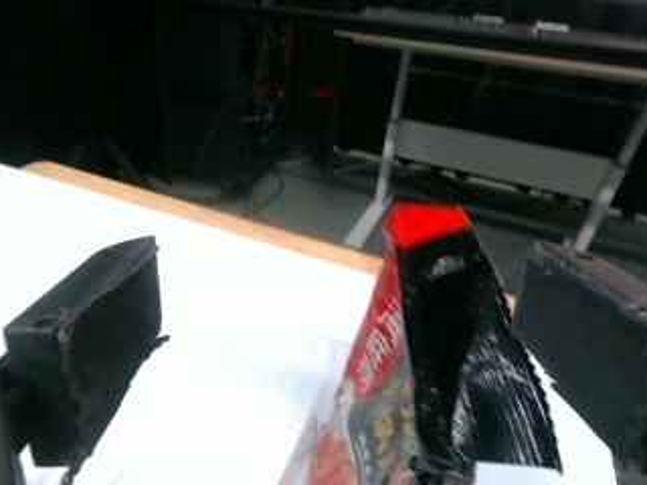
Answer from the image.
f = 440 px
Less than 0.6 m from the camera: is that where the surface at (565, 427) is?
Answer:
yes
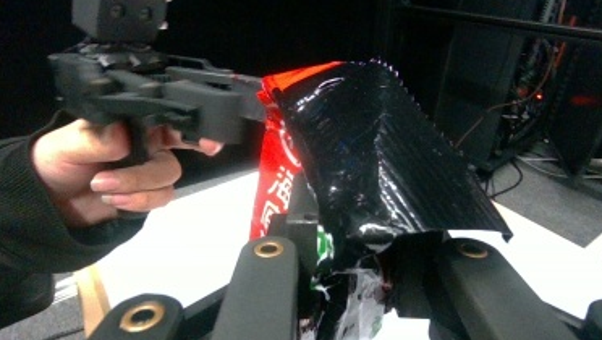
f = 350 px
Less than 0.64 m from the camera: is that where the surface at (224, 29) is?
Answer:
no
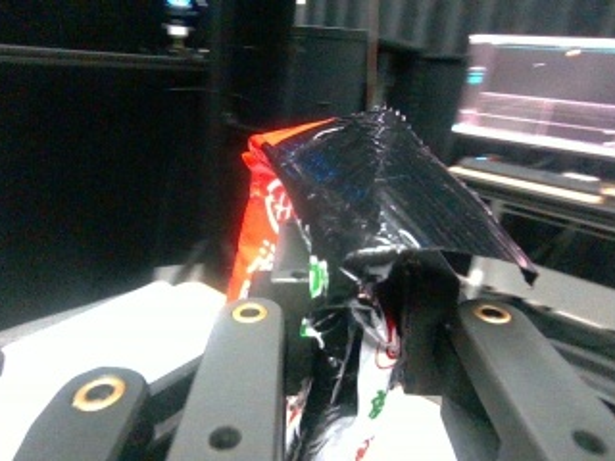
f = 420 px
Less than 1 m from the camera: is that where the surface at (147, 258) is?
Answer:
no
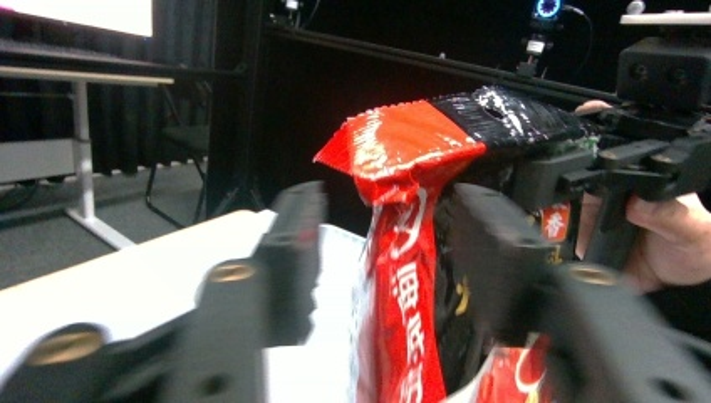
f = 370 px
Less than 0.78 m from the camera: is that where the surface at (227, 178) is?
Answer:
no
